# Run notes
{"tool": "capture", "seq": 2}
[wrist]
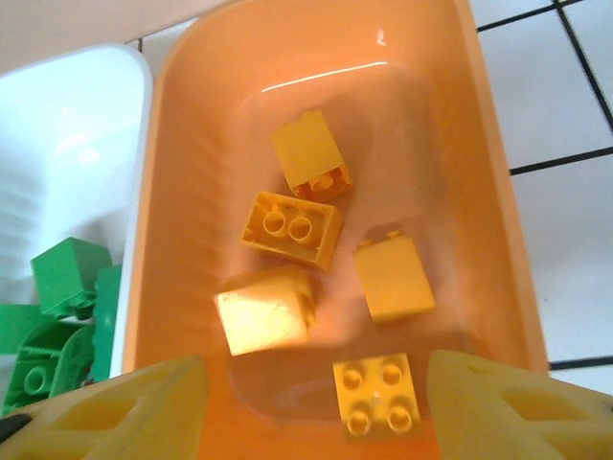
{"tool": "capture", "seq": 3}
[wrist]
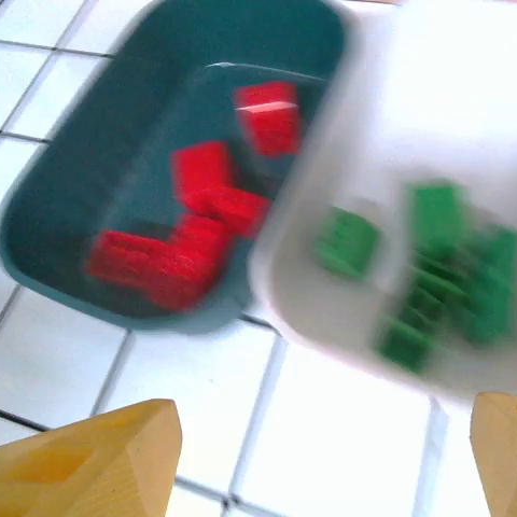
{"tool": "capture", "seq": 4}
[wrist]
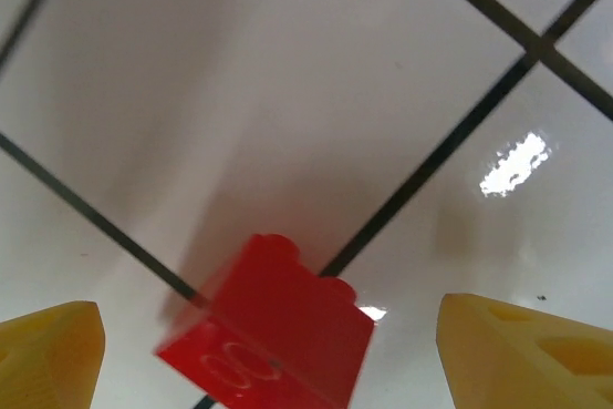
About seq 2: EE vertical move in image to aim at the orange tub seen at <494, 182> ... up
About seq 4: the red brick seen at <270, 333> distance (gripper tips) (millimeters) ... 9
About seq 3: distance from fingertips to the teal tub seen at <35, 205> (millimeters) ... 254
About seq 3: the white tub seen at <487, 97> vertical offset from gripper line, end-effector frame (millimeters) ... 43 up
